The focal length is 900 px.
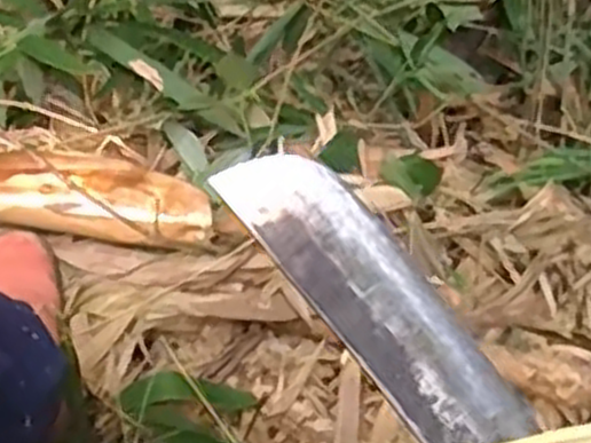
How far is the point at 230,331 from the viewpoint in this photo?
1015 millimetres

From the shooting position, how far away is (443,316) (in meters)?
0.329

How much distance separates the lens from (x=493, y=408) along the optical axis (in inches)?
13.00

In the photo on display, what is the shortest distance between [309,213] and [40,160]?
2.624 feet

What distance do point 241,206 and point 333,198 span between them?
3.3 cm

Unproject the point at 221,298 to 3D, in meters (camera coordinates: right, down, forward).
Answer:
(-0.081, 0.082, 0.984)

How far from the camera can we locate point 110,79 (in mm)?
1313

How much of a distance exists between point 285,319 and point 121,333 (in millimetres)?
179

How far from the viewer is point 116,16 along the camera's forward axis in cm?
129.7

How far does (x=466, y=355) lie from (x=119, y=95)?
1058 millimetres

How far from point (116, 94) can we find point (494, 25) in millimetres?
716

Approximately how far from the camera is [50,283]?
40.48 inches

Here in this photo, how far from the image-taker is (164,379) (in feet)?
3.033

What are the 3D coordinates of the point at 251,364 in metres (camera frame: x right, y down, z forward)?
(-0.050, 0.158, 1.021)

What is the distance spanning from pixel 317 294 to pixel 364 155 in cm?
84.9

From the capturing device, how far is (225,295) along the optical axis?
38.82 inches

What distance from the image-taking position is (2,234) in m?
1.042

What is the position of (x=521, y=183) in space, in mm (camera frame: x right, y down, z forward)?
(367, -64, 1493)
